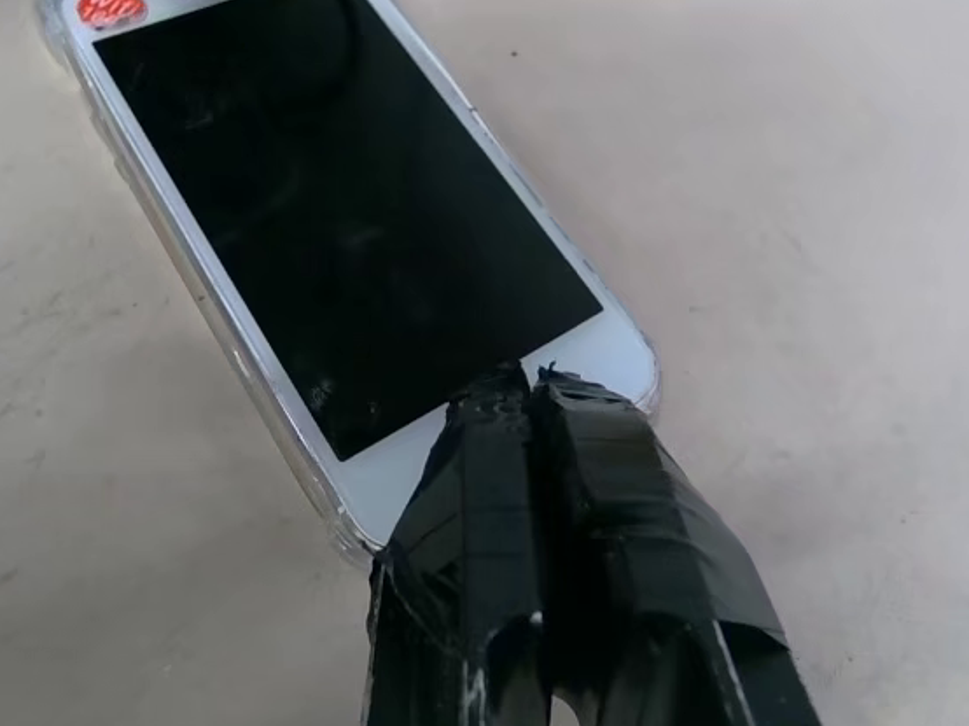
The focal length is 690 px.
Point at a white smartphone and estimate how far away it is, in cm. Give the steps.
Location: (366, 251)
Opposite edges: (189, 286), (478, 119)
Size in pixels = √((478 - 189)² + (286 - 119)²) = 334 px
Real size ≈ 5.6 cm
Depth = focal length × real size / size in pixels = 690 × 5.6 / 334 = 11.6 cm
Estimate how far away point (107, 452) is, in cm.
9.4
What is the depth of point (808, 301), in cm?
11.9
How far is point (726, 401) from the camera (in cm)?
10.9
